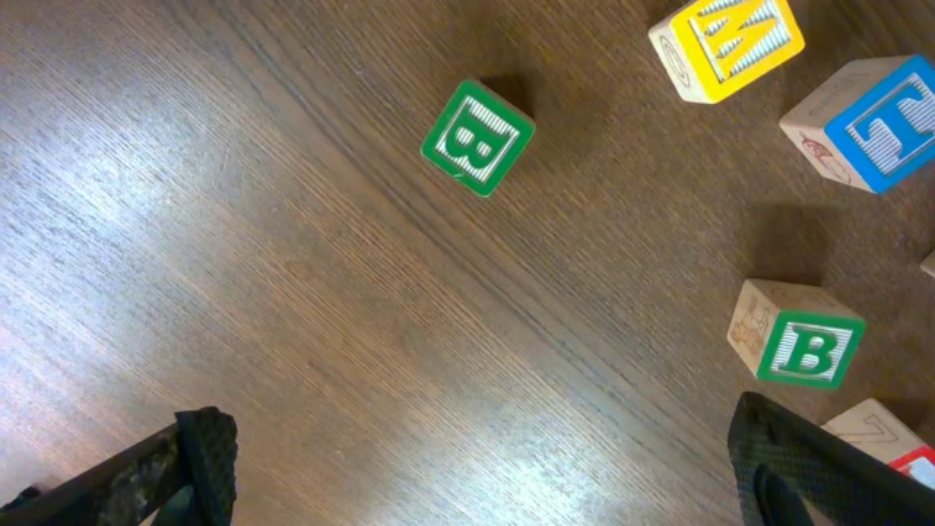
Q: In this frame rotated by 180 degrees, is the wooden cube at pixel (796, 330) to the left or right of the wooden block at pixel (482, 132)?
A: left
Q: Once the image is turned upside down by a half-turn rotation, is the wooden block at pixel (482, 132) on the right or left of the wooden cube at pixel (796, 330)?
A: right
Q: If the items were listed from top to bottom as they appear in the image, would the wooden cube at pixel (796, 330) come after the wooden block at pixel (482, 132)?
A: yes
